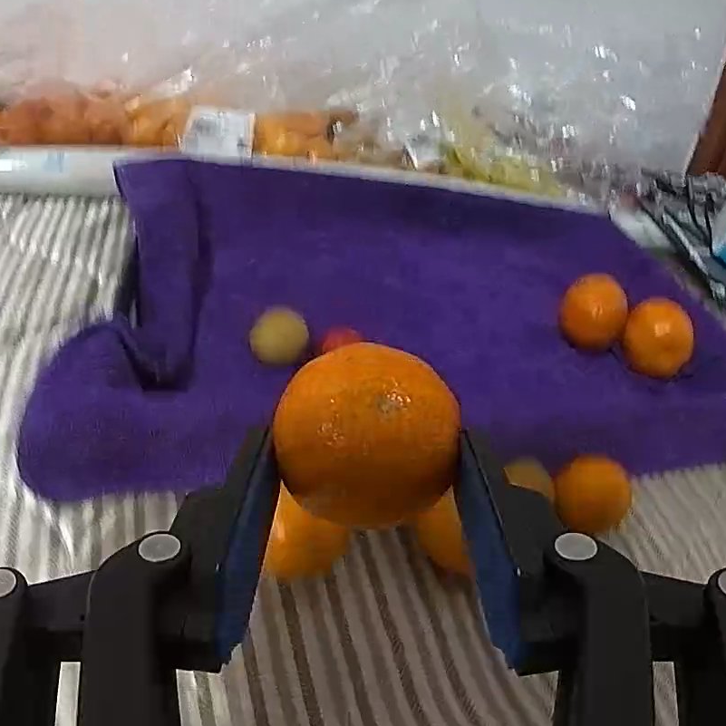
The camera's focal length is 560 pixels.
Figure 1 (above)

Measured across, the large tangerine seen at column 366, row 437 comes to 38mm.
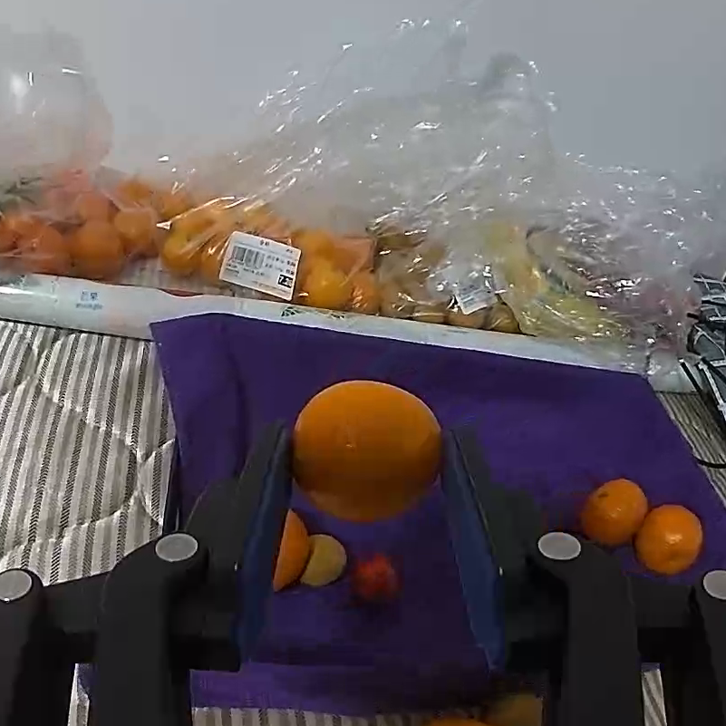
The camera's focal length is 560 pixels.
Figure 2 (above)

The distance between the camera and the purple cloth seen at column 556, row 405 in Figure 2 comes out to 377mm.
